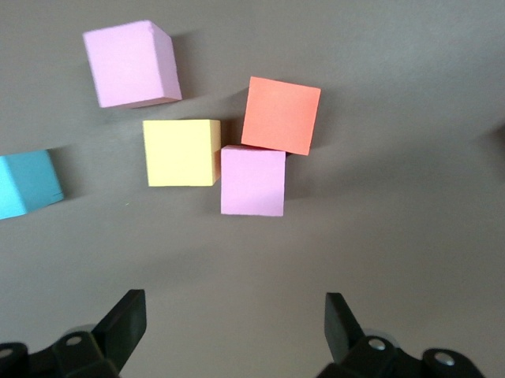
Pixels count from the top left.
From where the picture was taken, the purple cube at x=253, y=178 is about 28.7 centimeters away.
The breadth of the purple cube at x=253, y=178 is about 5.8 centimeters.
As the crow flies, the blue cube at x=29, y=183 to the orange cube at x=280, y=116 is 26.3 centimeters.
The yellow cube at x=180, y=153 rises 6.2 centimeters from the table.
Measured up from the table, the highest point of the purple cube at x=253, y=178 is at 5.9 centimeters.
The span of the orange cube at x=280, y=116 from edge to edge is 6.2 centimeters.
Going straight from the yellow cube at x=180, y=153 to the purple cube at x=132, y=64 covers 8.6 centimeters.
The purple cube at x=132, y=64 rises 6.0 centimeters from the table.
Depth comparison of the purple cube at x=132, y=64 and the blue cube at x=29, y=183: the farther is the blue cube.
